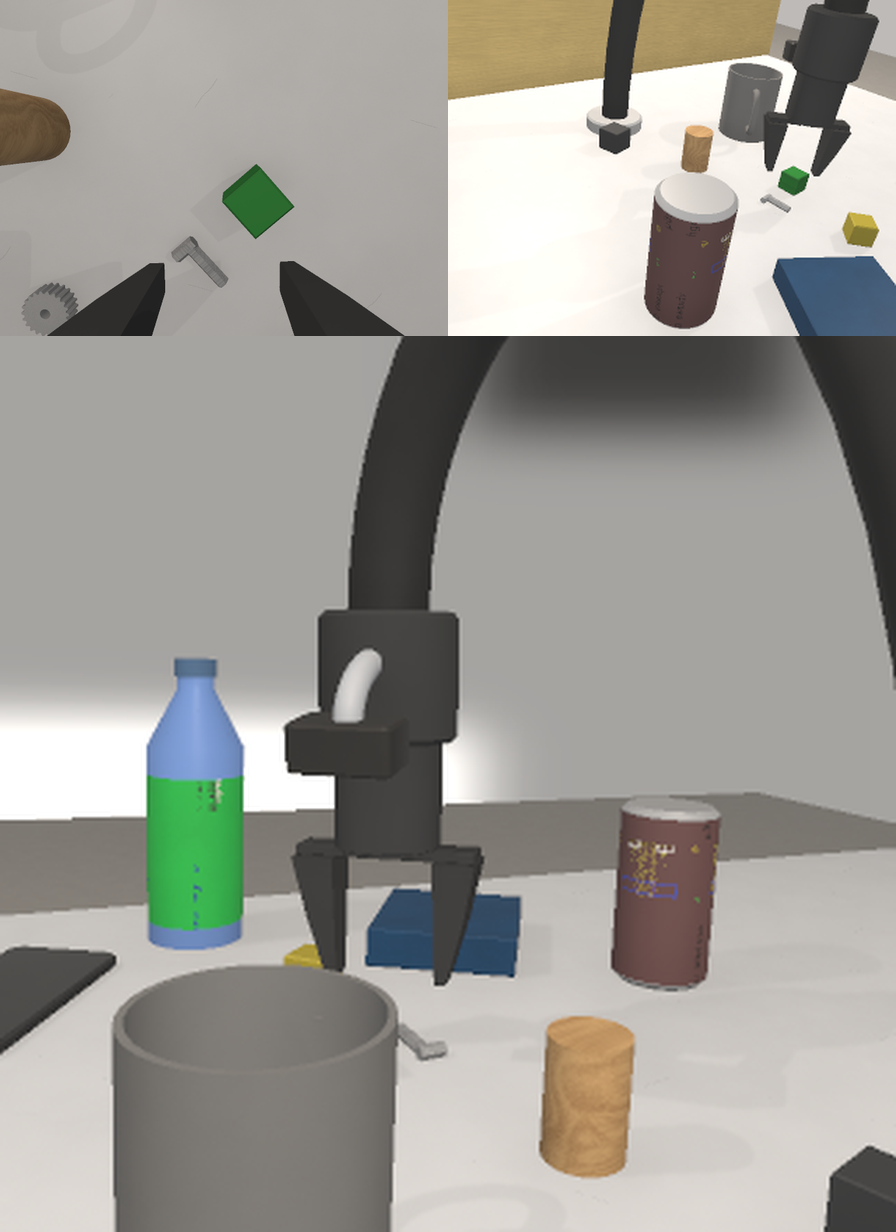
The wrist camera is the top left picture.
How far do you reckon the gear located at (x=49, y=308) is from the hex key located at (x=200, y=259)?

10.0 cm

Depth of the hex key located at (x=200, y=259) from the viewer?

16.3 cm

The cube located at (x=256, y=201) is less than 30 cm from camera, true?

Yes

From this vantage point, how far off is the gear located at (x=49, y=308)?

16.6 cm

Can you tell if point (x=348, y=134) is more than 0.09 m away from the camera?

Yes

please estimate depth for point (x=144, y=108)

16.1 cm

